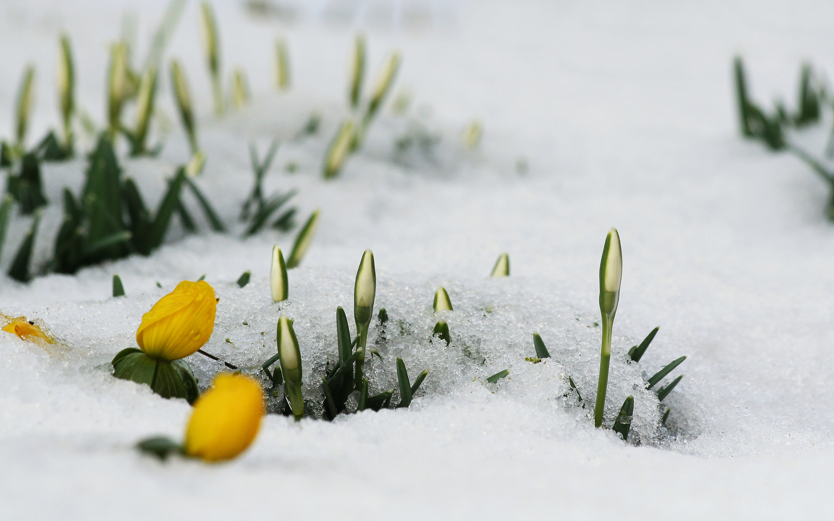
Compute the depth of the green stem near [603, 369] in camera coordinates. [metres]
About 0.236 metres from the camera.
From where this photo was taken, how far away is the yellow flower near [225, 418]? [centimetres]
17.3 centimetres.
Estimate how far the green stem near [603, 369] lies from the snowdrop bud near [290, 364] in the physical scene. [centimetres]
8.3 centimetres or so.
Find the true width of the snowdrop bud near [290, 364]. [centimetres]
Just about 0.5 centimetres.
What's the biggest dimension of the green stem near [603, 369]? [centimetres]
Looks like 3.0 centimetres.
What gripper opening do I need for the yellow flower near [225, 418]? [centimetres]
Looks like 1.9 centimetres.
